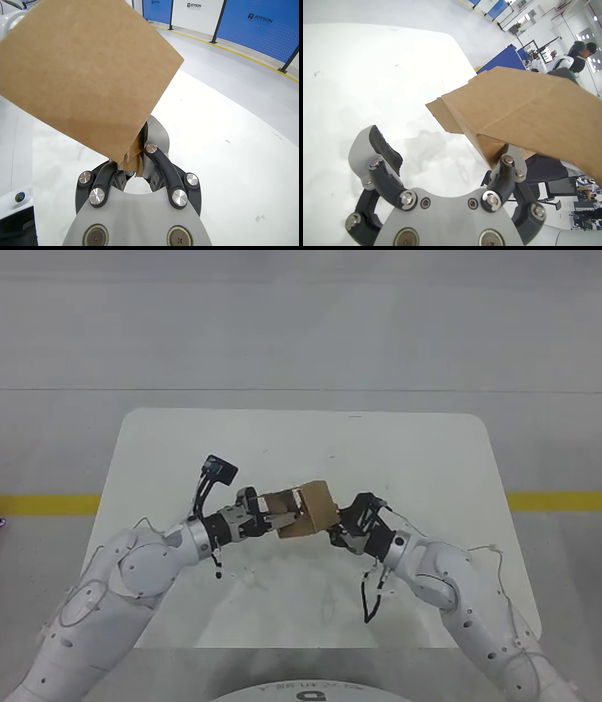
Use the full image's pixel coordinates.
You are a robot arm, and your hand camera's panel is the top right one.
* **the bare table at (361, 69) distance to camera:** 24.6 cm
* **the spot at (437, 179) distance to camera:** 27.8 cm
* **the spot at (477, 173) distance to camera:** 37.3 cm
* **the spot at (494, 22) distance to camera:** 477.9 cm
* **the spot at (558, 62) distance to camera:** 154.6 cm
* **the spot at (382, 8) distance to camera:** 119.4 cm
